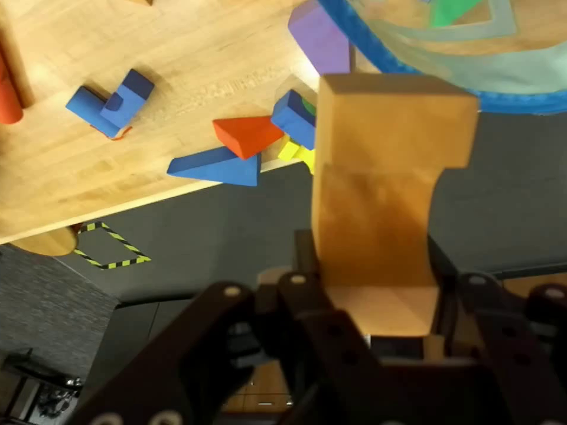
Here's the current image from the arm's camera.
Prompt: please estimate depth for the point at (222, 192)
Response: 2.08 metres

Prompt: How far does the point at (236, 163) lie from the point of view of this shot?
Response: 0.66 metres

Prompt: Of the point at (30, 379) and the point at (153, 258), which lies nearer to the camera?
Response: The point at (153, 258)

